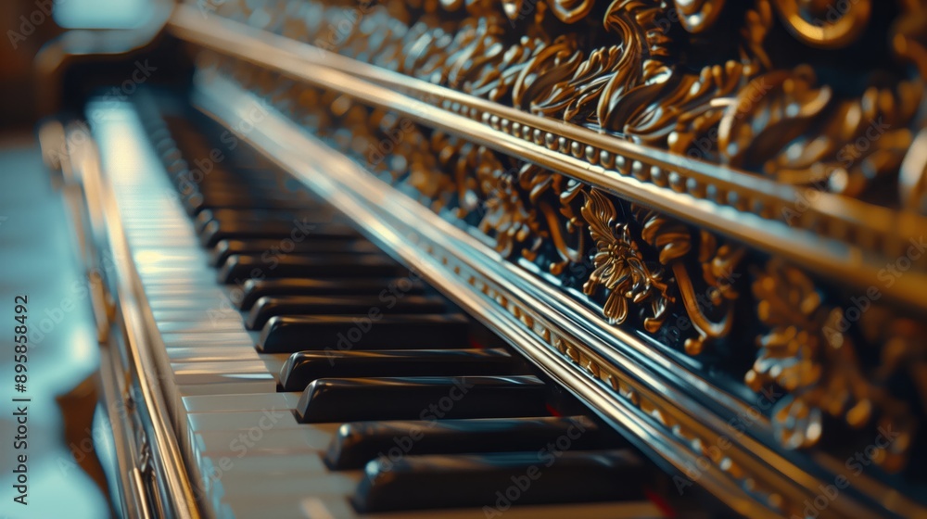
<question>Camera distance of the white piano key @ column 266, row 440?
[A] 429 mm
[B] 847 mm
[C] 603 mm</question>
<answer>A</answer>
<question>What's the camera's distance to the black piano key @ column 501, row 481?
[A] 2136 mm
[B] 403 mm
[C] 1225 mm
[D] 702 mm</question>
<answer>B</answer>
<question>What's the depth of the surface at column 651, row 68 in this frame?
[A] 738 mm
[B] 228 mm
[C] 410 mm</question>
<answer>C</answer>
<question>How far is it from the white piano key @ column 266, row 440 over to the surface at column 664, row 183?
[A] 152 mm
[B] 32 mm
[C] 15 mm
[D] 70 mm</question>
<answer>A</answer>
